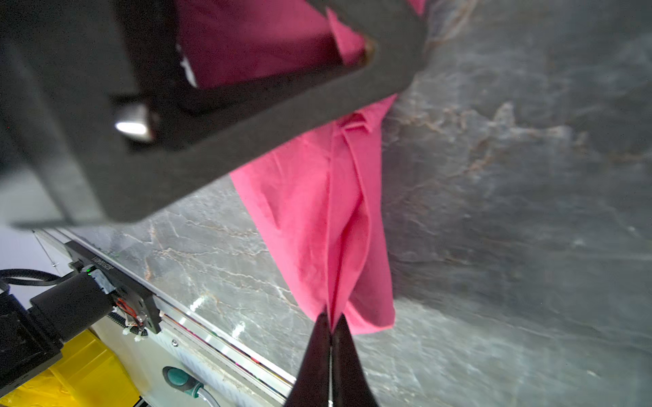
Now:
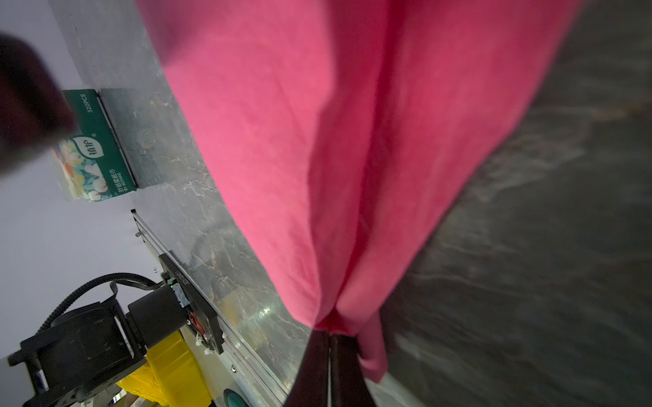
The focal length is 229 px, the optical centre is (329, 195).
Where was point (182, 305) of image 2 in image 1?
[106, 292]
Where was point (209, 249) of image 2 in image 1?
[147, 223]
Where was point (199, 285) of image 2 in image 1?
[127, 267]
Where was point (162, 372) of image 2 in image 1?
[73, 378]
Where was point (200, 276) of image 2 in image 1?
[131, 256]
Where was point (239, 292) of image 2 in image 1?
[185, 260]
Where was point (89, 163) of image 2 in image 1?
out of view
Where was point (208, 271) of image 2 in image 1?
[144, 248]
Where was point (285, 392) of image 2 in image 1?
[232, 343]
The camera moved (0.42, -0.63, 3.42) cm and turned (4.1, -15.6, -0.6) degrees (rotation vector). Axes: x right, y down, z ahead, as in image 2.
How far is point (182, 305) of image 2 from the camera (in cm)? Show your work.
Match in image 1: (106, 292)
Lens distortion: small, but non-square pixels can throw off triangulation
Depth by eye ≈ 31.2 cm
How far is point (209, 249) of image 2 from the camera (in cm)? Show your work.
Match in image 1: (147, 223)
Lens distortion: small
With the camera's turn undone = (147, 223) rotated by (-4.1, 15.6, 0.6) degrees = (231, 233)
Shift in x = 231 − 209 = 22 px
Pixels from centre = 231 − 329 = -98 px
Depth = (focal length × move right − pixels from centre × move ahead) ÷ shift = (229 × 0.42 − (-98) × 3.42) ÷ 22 = (96.18 − (-335.16)) ÷ 22 = 431.34 ÷ 22 = 19.6 cm
